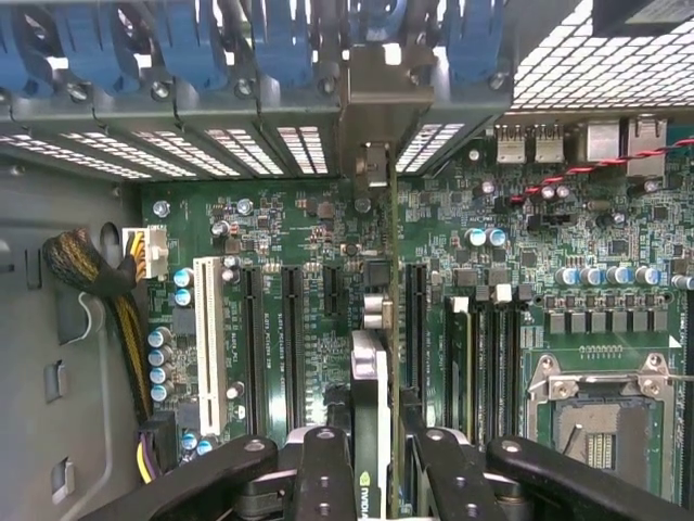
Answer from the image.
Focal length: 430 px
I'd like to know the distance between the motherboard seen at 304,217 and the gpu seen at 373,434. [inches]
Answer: 4 in
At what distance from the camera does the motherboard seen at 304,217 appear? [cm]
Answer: 21 cm
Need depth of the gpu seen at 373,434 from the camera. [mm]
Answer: 139 mm
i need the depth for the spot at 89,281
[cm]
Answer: 15 cm
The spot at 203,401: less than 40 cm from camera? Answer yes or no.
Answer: yes
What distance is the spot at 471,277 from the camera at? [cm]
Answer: 21 cm
